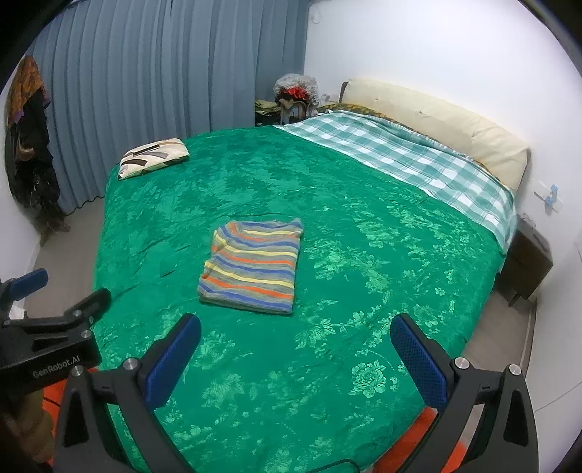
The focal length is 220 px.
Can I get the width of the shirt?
19.2 cm
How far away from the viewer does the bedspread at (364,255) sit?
52.1 cm
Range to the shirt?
47.0 cm
